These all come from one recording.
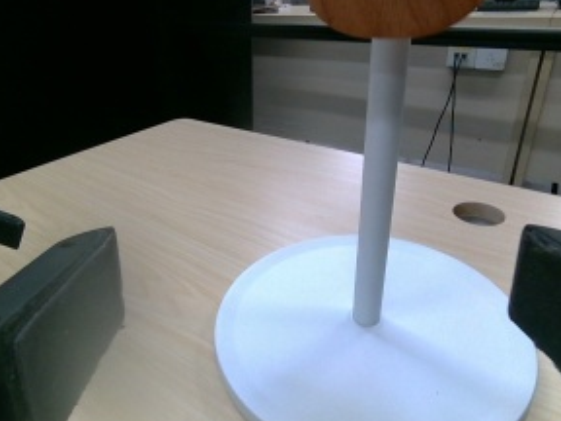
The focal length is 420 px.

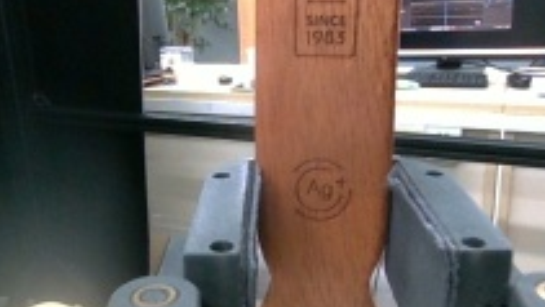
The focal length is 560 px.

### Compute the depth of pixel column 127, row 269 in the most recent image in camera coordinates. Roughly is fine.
It's about 159 cm away.

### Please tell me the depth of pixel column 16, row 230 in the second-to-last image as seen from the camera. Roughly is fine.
Around 31 cm.

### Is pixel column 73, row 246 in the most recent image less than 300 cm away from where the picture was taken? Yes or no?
yes

